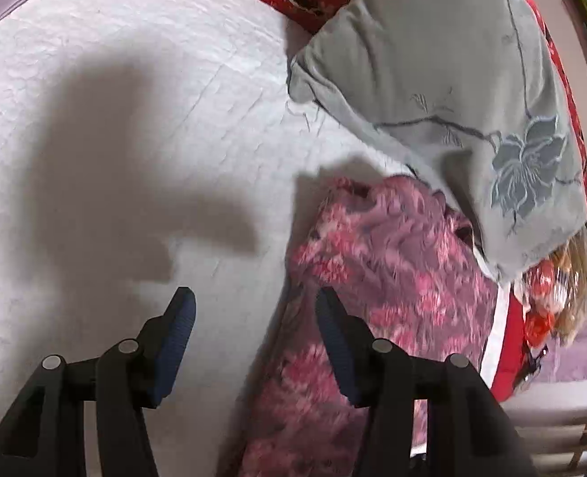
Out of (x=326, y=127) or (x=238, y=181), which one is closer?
(x=238, y=181)

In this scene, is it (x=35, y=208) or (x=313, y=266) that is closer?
(x=35, y=208)

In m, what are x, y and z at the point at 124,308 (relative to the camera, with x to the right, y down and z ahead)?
(-0.086, 0.038, 0.120)

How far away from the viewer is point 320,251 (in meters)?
0.178

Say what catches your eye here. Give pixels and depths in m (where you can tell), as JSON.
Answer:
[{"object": "blue flower", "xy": [527, 162]}, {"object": "white quilted bedspread", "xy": [89, 152], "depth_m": 0.118}]

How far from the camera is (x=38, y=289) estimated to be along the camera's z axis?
93 mm

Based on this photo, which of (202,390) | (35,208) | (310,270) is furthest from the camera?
(310,270)

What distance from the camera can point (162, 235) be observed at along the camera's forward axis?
138 millimetres

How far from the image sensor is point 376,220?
200mm

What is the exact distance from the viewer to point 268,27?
0.728ft

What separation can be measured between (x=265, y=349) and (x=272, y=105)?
0.587ft

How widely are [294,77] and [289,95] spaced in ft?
0.056

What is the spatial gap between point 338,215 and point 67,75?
21.2 cm

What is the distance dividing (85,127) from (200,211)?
0.090 metres

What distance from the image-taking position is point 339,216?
0.188 meters

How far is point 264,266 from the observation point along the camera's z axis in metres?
0.172

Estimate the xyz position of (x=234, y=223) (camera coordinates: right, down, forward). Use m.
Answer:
(-0.036, -0.009, 0.166)

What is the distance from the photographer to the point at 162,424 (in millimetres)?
118
